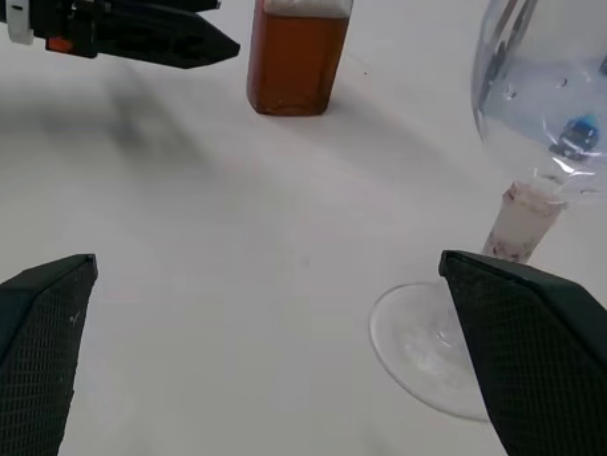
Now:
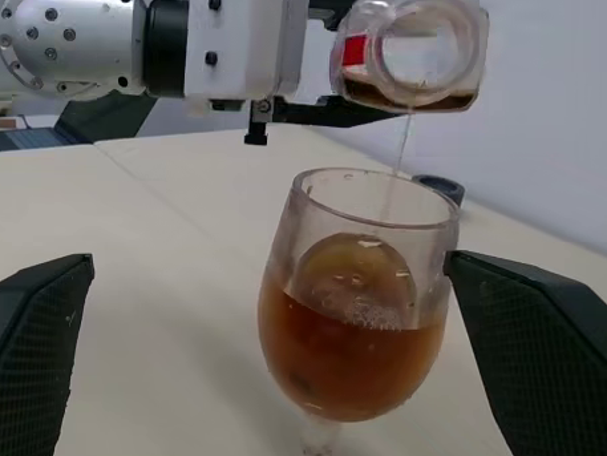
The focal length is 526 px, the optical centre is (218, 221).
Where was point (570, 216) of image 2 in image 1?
out of view
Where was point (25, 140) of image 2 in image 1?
out of view
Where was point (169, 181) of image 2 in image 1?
out of view
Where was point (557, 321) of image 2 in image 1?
on the gripper
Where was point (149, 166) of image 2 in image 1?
out of view
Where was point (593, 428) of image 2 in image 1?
on the gripper
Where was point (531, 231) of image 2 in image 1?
out of view
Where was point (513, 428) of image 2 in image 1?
on the gripper
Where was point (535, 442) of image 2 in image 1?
on the gripper
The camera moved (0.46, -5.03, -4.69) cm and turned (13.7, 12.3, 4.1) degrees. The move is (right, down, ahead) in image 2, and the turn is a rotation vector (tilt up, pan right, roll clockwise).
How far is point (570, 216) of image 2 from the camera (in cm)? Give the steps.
In image 1: out of view, so can't triangulate
Estimated depth ≈ 60.2 cm
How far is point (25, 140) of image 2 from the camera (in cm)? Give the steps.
In image 1: out of view, so can't triangulate
Estimated depth ≈ 96.0 cm
